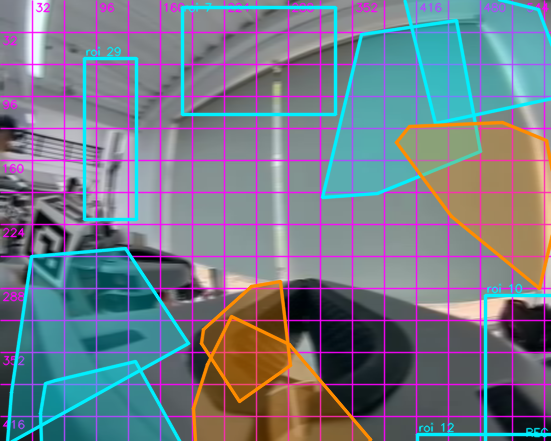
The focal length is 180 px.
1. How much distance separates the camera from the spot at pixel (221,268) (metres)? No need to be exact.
The camera is 1.8 m from the spot at pixel (221,268).
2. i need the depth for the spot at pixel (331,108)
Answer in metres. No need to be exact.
Depth: 1.1 m.
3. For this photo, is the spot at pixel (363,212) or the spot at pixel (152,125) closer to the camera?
Going with the spot at pixel (363,212).
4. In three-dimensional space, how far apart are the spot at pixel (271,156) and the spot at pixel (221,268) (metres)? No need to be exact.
1.1 m
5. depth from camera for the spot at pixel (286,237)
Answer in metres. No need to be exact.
It's 1.3 m away.
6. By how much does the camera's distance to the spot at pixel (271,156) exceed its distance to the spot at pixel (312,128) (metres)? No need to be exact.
0.2 m farther.
